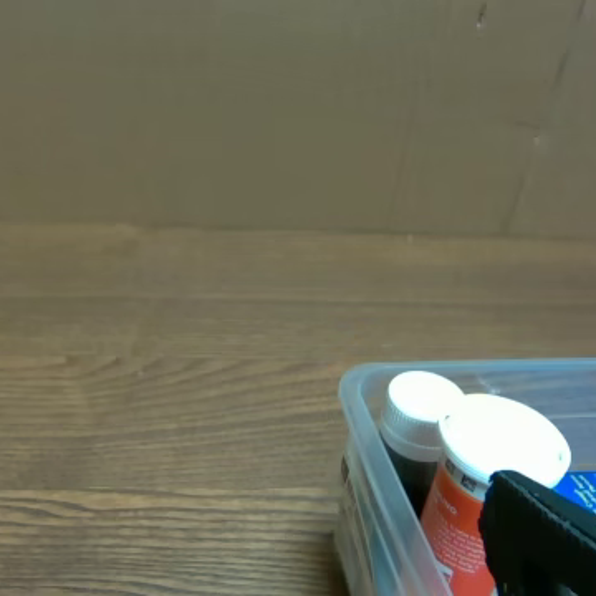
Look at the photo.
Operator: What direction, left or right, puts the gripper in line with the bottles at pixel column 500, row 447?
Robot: right
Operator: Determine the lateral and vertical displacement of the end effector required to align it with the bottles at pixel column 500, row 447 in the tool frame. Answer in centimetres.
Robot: right 7.7 cm; down 2.9 cm
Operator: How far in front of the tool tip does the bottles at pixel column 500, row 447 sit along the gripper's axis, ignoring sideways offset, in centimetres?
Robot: 4.4 cm
